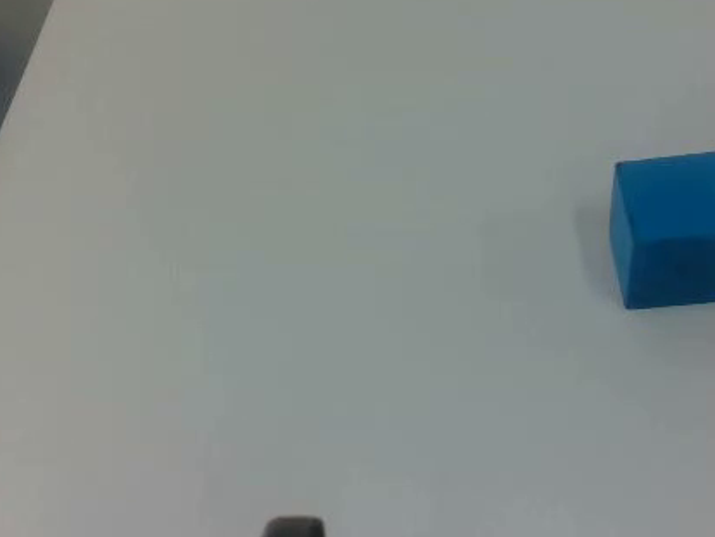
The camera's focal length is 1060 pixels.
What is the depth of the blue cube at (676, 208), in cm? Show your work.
Actual size ≈ 6.9 cm
Edge pixels: (671, 156), (686, 305)
Apparent size = sqrt((686 - 671)^2 + (305 - 156)^2) = 150 px
Distance from the camera = focal length * actual size / apparent size = 1060 * 6.9 / 150 = 48.8 cm
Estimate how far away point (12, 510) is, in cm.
46.5
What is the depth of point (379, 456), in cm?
45.9
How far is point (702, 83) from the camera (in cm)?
58.4
